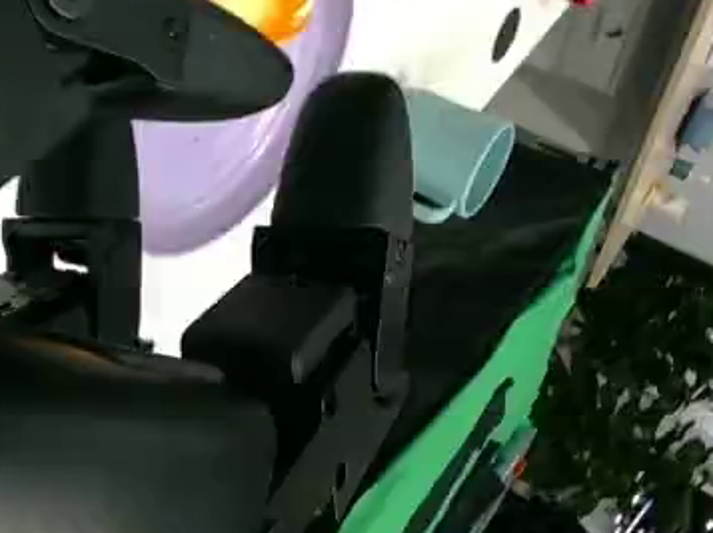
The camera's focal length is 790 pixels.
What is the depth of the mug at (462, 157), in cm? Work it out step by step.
Physical span: about 7.9 cm
Opposite edges: (459, 107), (467, 216)
Apparent span = sqrt((467 - 459)^2 + (216 - 107)^2) = 109 px
Distance from the camera = focal length * physical span / apparent span = 790 * 7.9 / 109 = 57.3 cm
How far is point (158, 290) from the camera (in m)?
0.445
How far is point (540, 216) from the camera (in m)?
1.065
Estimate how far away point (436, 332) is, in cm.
96.3
